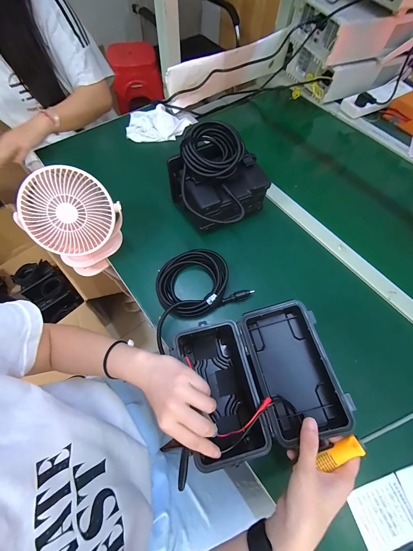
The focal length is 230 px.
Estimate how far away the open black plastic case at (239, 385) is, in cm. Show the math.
Opposite edges: (194, 453), (354, 408)
Actual size ≈ 25.3 cm
Size in the image = √((354 - 194)² + (453 - 408)²) = 166 px
Depth = focal length · actual size / size in the image = 230 · 25.3 / 166 = 35.1 cm
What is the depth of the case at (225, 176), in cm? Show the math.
Opposite edges: (184, 130), (240, 221)
Actual size ≈ 22.2 cm
Size in the image = √((240 - 184)² + (221 - 130)²) = 107 px
Depth = focal length · actual size / size in the image = 230 · 22.2 / 107 = 47.7 cm
